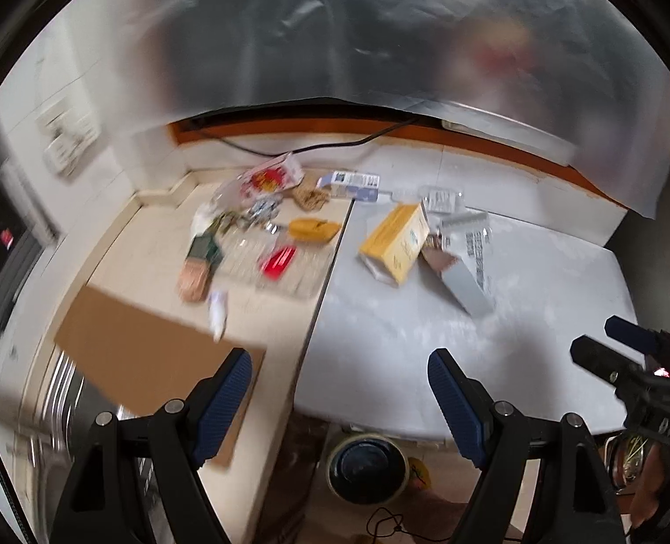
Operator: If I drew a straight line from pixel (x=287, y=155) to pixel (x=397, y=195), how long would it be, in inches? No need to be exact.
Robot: 8
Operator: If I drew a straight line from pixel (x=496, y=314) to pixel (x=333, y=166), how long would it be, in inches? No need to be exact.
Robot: 15
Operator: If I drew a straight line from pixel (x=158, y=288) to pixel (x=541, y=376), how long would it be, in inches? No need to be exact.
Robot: 24
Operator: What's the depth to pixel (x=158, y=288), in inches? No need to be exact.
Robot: 16
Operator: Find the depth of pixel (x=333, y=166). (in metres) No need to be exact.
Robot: 0.47
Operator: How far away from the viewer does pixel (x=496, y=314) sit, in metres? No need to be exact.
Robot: 0.33
